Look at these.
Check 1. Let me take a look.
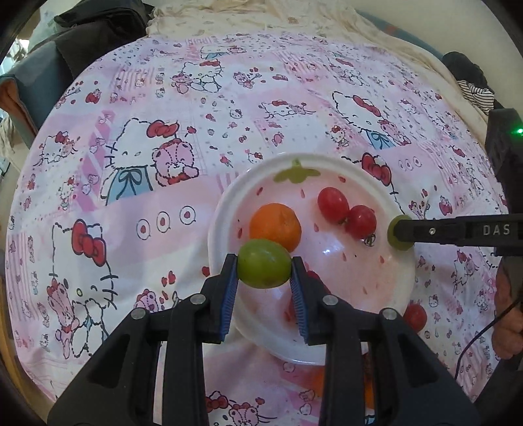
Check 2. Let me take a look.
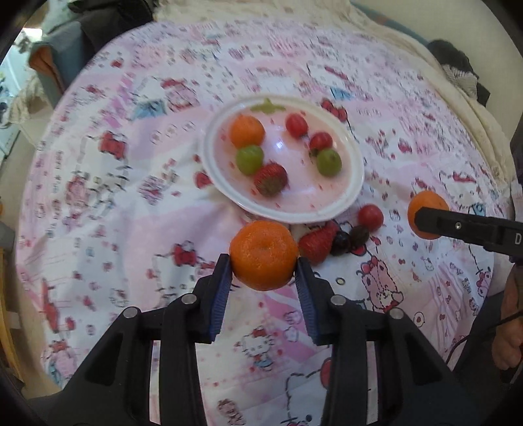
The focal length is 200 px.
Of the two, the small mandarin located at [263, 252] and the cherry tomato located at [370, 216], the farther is the cherry tomato.
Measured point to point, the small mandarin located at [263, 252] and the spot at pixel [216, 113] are 193 millimeters apart.
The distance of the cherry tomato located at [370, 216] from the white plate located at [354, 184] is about 43 millimeters.
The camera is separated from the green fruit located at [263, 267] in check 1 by 106 millimeters.
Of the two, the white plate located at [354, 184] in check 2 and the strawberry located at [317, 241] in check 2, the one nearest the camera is the strawberry.
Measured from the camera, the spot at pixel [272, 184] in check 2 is 197 millimeters away.
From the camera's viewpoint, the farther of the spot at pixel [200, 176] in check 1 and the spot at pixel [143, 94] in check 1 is the spot at pixel [143, 94] in check 1.
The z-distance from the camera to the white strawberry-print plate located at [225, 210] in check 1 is 163 millimeters.
